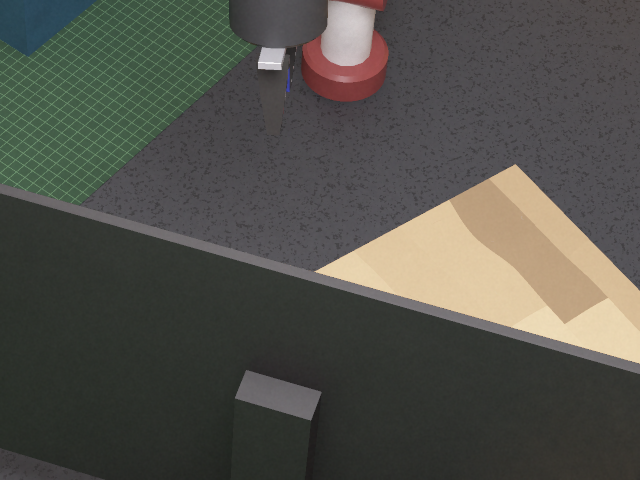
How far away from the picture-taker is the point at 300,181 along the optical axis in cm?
188.7

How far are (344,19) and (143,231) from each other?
0.60 m

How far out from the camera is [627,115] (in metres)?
1.96

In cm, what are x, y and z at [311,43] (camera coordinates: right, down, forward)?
(-0.8, -18.8, 194.9)

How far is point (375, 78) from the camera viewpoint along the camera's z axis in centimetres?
193.8

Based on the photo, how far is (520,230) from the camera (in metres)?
1.86

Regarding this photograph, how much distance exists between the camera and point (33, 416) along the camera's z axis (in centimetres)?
154.9

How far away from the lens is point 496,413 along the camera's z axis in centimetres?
136.4

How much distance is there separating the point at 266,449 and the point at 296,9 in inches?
12.46

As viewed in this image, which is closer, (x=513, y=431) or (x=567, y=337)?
(x=513, y=431)

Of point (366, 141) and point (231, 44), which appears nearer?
point (366, 141)

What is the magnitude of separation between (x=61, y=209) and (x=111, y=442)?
26.9 centimetres

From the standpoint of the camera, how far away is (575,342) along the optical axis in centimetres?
179.0

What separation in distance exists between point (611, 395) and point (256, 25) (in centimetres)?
38.3

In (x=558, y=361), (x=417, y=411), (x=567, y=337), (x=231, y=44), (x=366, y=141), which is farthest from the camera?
(x=231, y=44)

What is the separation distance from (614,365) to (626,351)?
0.51 metres

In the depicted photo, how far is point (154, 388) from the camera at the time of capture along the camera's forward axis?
1.47 metres

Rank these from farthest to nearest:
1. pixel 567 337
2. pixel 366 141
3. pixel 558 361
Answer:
pixel 366 141 → pixel 567 337 → pixel 558 361

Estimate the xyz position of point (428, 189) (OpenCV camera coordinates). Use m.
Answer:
(0.101, -0.047, 1.890)

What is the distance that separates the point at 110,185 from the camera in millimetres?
1870

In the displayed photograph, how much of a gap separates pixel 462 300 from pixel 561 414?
0.47 m

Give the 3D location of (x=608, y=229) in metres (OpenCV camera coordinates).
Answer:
(0.266, -0.010, 1.874)

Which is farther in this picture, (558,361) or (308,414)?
(308,414)
